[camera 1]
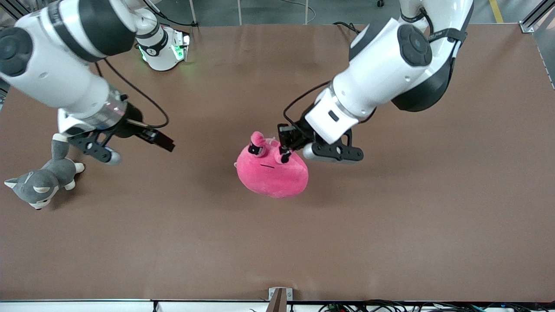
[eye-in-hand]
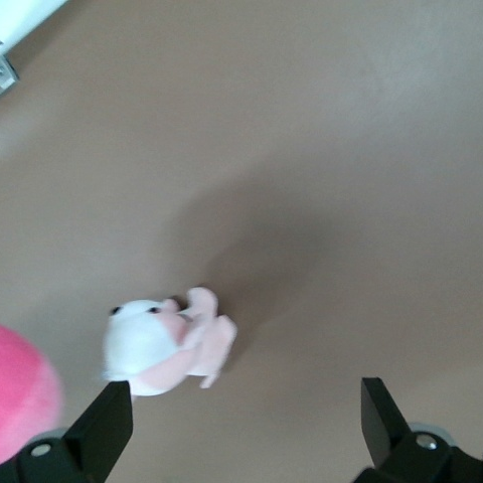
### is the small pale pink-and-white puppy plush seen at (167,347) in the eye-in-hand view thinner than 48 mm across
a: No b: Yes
a

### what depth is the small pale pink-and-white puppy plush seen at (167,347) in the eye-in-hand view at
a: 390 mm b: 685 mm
a

